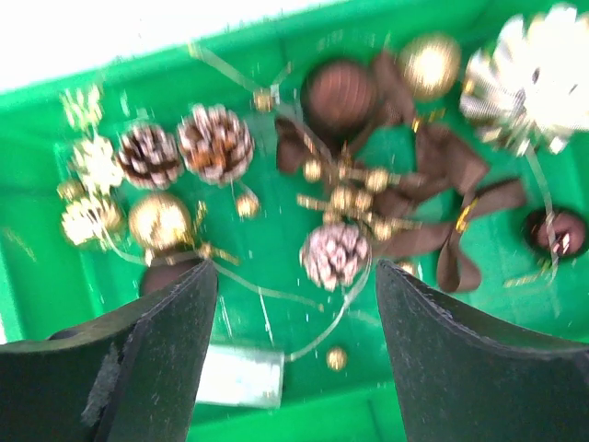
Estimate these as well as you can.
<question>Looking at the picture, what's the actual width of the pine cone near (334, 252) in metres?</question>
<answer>0.041 metres.</answer>
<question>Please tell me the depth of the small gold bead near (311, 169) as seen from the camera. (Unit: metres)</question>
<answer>0.219 metres.</answer>
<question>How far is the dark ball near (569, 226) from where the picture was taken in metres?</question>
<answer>0.211 metres.</answer>
